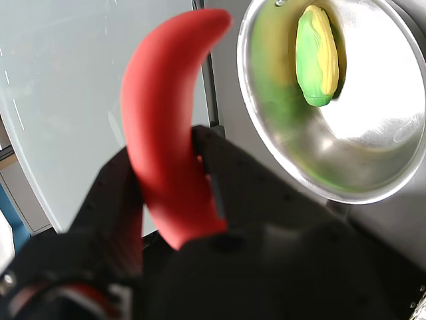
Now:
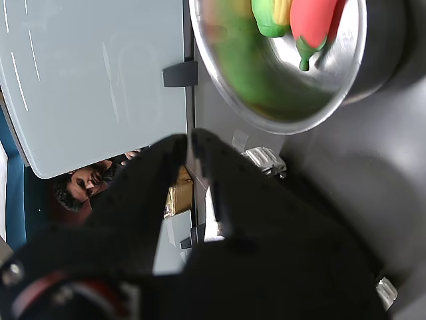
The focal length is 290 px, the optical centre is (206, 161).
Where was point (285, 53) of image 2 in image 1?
[329, 117]
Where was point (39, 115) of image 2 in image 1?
[73, 202]
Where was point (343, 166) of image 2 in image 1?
[389, 207]
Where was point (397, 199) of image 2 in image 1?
out of view
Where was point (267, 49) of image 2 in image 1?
[311, 115]
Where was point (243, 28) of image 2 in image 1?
[289, 99]
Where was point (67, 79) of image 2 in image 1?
[98, 162]
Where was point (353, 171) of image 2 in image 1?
[397, 210]
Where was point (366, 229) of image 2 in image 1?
[412, 253]
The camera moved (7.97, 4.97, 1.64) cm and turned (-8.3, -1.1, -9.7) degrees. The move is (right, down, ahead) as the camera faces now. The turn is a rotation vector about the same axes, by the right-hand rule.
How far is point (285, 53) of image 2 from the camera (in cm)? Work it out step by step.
Same point in image 1: (329, 117)
Lens distortion: too large to triangulate
Estimated depth ~ 30.1 cm
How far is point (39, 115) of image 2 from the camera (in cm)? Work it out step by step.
Same point in image 1: (73, 202)
Lens distortion: too large to triangulate
Estimated depth ~ 45.1 cm
